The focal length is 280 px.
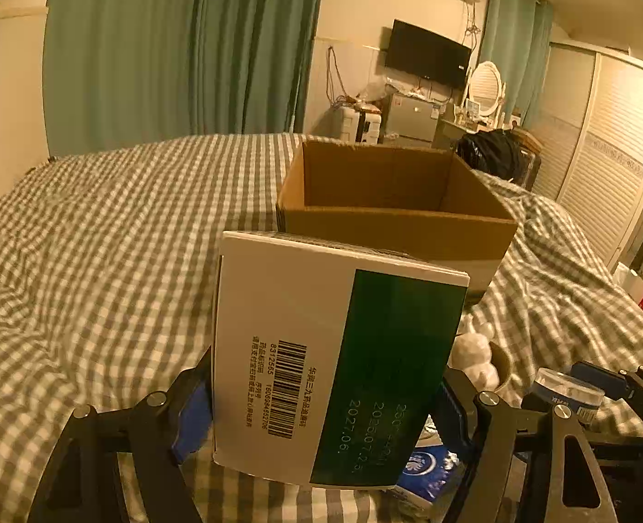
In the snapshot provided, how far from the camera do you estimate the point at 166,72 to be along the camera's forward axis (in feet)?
4.091

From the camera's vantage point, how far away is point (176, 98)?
151.8cm

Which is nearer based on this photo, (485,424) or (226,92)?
(485,424)

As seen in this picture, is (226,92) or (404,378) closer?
(404,378)

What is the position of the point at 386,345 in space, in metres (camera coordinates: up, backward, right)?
(-0.025, -0.080, 0.019)

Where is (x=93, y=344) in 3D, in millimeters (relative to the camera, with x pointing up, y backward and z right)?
(-76, -191, -212)

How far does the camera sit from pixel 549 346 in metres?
0.209

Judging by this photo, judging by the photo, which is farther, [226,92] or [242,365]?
[226,92]

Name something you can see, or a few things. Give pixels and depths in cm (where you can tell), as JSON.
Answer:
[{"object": "open cardboard box", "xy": [397, 229], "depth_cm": 21.2}, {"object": "jar", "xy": [567, 390]}]

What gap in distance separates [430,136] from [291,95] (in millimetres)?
1130

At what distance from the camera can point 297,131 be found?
211.1 centimetres

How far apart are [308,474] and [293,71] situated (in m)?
2.382

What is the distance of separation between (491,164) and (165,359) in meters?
1.495

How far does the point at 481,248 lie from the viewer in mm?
225

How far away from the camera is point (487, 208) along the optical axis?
26.6 cm

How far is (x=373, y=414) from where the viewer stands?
0.272 feet

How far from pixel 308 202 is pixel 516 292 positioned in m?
0.298

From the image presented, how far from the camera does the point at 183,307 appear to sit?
255 mm
